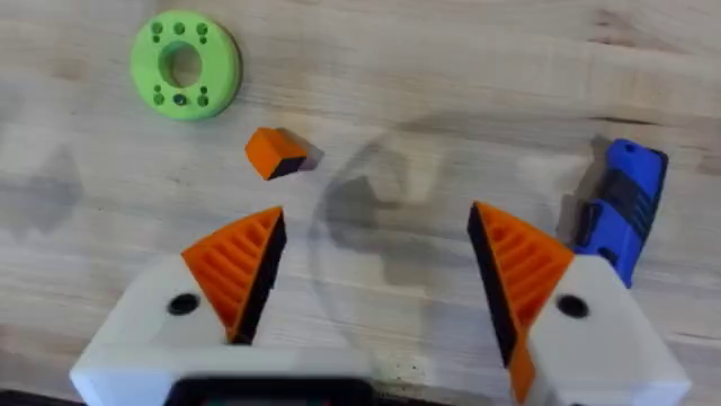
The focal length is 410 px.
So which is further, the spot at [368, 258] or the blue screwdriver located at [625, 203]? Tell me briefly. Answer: It's the spot at [368, 258].
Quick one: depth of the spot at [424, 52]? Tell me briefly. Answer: Looks like 34.7 cm.
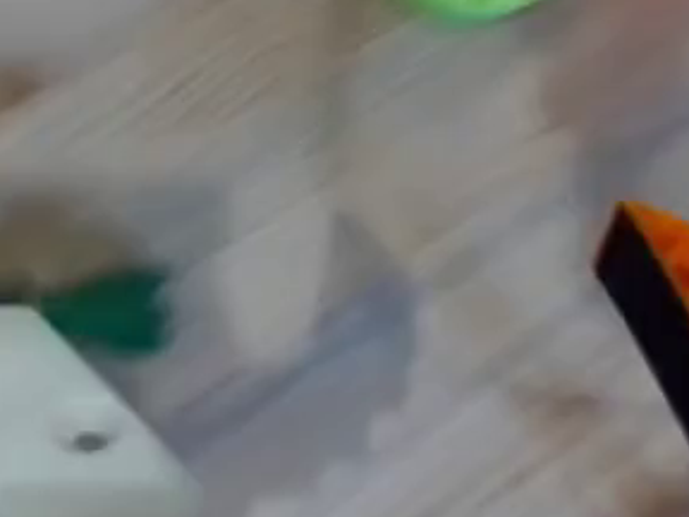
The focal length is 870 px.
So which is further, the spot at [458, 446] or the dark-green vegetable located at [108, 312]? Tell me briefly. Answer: It's the spot at [458, 446].
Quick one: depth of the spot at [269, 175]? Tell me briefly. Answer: Looks like 37.7 cm.
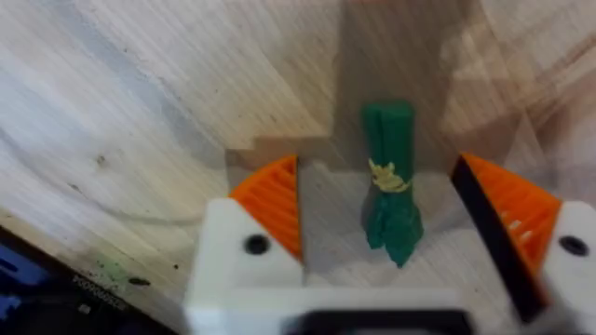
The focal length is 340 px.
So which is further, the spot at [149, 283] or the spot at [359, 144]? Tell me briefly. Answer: It's the spot at [149, 283].
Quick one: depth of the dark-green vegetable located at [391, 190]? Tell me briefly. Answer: Looks like 18.3 cm.
